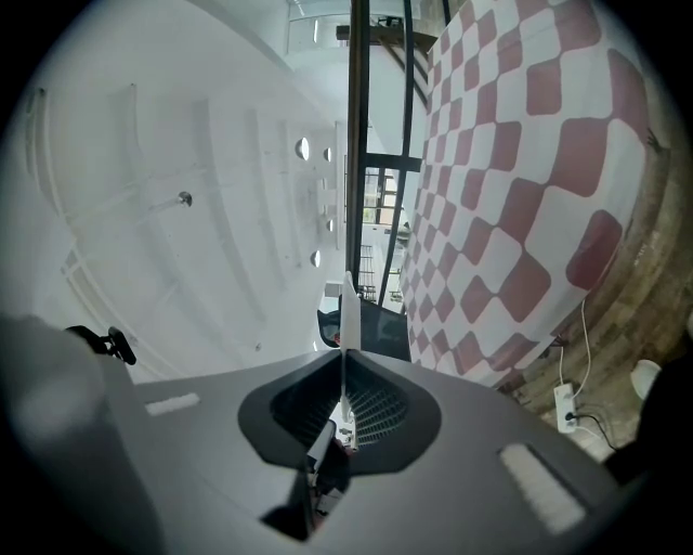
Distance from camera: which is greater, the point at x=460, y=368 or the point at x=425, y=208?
The point at x=425, y=208.
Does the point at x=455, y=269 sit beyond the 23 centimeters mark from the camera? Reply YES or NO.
YES.
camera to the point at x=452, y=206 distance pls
35.8 centimeters.
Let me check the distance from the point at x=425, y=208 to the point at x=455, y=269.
28.8 centimeters.
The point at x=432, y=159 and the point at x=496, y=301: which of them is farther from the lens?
The point at x=432, y=159.
